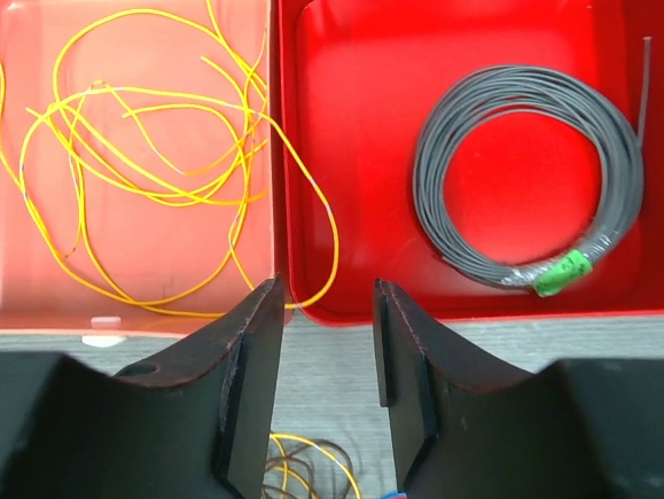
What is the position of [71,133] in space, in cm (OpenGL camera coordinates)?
(-15.6, 7.0, -26.8)

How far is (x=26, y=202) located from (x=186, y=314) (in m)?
0.119

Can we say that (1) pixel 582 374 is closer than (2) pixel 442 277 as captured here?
Yes

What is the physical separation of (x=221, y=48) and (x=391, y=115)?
0.353 feet

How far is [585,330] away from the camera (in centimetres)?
24.2

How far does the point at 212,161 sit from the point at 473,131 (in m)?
0.149

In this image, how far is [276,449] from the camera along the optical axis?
0.252 metres

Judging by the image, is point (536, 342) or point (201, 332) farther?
point (536, 342)

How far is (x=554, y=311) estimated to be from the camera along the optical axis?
0.213 meters

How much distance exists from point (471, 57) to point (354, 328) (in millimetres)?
166

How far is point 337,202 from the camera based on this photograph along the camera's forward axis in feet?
0.829

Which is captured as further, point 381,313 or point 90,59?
point 90,59

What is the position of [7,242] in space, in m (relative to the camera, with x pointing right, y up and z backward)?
(-0.194, 0.004, -0.268)

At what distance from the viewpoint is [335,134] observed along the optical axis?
0.833 feet

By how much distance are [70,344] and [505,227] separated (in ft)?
0.850

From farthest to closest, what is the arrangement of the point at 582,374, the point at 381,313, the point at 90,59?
the point at 90,59 → the point at 381,313 → the point at 582,374

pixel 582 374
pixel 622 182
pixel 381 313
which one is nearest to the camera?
pixel 582 374

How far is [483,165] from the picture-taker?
0.806ft

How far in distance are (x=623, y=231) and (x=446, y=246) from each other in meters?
0.092

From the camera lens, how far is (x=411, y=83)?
0.251m

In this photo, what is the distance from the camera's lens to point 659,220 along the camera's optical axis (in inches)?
8.64

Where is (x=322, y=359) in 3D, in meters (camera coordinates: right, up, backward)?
(-0.005, -0.062, -0.254)

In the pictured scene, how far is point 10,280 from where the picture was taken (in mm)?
268
